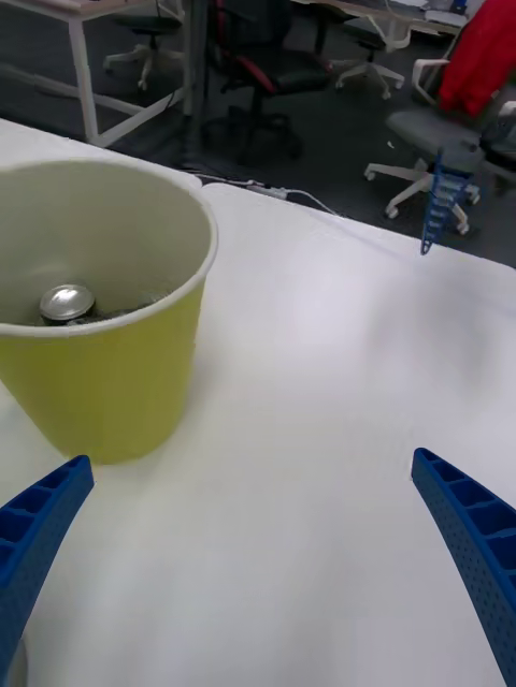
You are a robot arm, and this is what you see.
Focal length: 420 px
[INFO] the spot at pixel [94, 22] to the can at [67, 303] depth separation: 3.6 meters
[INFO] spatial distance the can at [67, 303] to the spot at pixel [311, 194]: 2.2 meters
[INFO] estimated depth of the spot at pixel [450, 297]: 0.7 meters
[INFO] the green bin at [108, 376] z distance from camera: 0.3 meters
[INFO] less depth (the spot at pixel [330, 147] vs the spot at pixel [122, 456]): The spot at pixel [122, 456]
